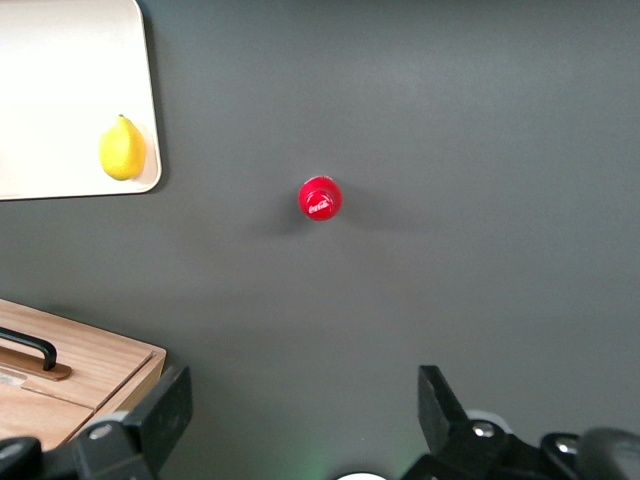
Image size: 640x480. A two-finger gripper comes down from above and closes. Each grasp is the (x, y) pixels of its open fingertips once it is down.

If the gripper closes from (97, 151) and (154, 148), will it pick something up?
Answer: Yes

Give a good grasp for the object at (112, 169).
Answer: [[96, 153], [156, 146]]

